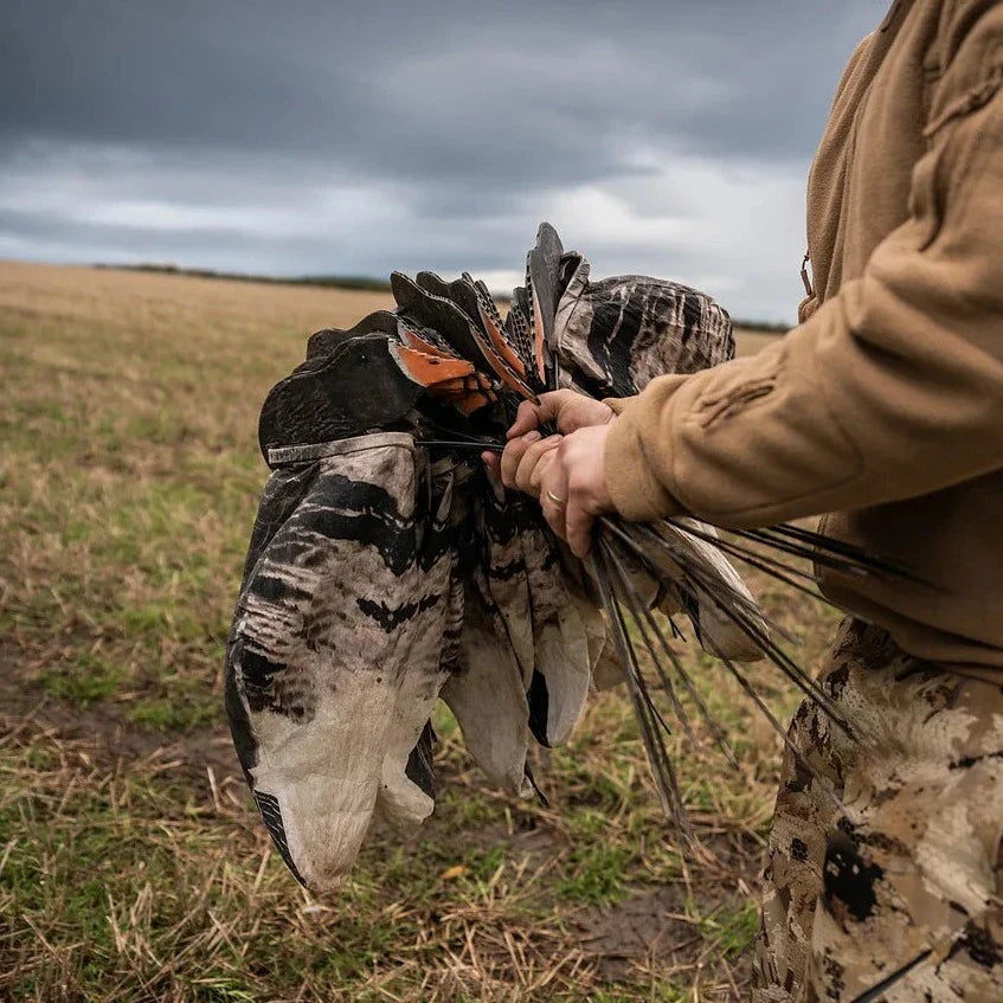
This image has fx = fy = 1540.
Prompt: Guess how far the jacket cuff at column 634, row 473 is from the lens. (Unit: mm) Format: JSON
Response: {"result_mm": 1140}

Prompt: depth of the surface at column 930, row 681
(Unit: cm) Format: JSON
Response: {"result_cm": 117.3}

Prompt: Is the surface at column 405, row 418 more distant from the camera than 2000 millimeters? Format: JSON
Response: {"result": false}

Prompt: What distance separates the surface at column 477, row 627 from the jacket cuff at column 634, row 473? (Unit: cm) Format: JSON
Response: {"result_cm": 43.6}

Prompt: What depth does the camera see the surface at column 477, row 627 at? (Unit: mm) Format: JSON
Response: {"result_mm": 1533}

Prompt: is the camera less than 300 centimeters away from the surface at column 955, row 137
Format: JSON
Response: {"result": true}

